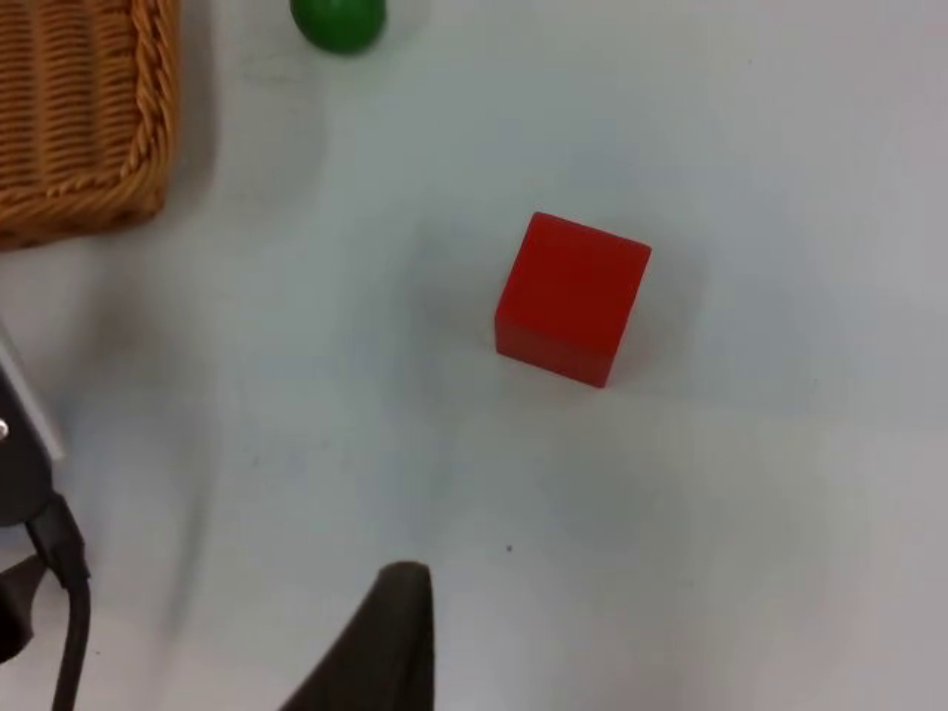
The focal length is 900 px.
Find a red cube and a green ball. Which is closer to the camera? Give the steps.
Red cube: at (571, 289), depth ≈ 34.5 cm
Green ball: at (336, 25), depth ≈ 41.4 cm
Compare the depths: 34.5 < 41.4
Closer to the camera: red cube
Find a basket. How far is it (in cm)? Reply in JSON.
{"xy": [86, 65], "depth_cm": 42.3}
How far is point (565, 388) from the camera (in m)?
0.38
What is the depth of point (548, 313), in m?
0.34
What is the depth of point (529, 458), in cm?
37.5
